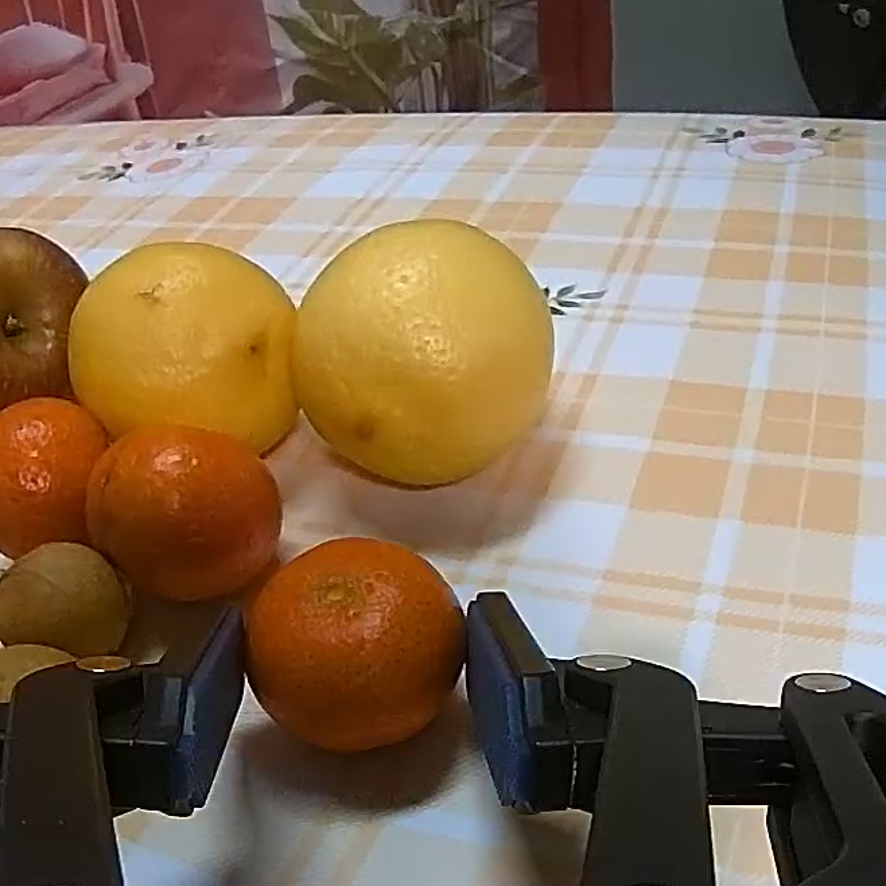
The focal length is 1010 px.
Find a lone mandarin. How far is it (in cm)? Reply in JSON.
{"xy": [352, 640], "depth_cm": 13.9}
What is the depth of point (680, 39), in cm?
137.8
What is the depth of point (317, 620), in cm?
14.1
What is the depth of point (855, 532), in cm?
18.4
